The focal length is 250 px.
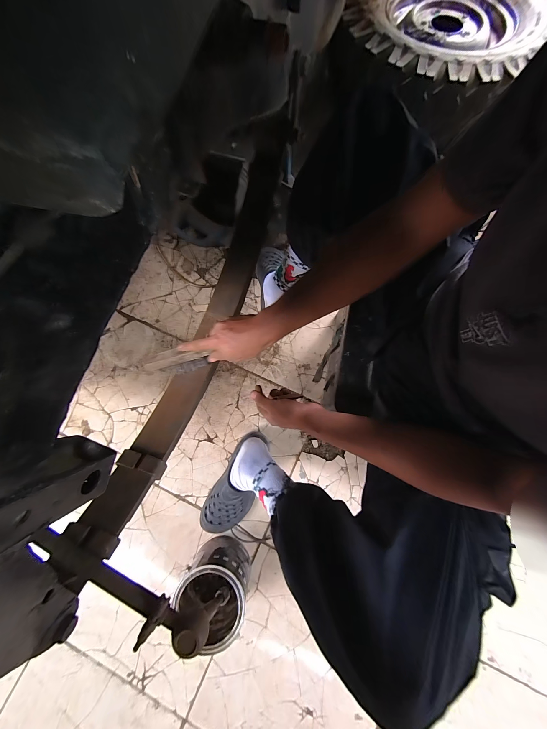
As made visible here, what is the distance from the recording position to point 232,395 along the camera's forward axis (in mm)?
769

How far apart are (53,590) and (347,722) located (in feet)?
2.59

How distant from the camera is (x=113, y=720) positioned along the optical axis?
585mm

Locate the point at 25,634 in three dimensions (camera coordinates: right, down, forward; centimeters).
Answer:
(-23.2, 25.3, 23.6)

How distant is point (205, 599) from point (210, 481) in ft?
0.86

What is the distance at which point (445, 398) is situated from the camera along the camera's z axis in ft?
1.19

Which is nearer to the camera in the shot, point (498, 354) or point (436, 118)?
point (498, 354)

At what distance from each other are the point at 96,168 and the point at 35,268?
0.09 meters

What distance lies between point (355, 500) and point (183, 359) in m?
0.59

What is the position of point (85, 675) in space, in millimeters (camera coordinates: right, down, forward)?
(-457, 757, 611)

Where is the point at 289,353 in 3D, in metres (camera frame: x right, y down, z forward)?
(0.051, -0.035, 0.797)

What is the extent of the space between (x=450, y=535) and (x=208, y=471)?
1.917 feet

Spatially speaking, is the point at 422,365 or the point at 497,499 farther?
the point at 422,365

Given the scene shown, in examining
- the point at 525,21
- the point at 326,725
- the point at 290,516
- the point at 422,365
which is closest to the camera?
the point at 422,365

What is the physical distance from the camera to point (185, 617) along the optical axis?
30.7 cm

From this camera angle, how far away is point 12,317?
5.97 inches

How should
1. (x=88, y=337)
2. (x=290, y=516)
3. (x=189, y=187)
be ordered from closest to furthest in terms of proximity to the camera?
(x=88, y=337) → (x=189, y=187) → (x=290, y=516)

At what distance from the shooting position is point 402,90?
0.80 m

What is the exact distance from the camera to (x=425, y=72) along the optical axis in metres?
0.77

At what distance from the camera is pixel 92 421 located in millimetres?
752

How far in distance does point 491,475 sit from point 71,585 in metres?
0.51

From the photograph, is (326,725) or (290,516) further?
(326,725)

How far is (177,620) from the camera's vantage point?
0.30 metres
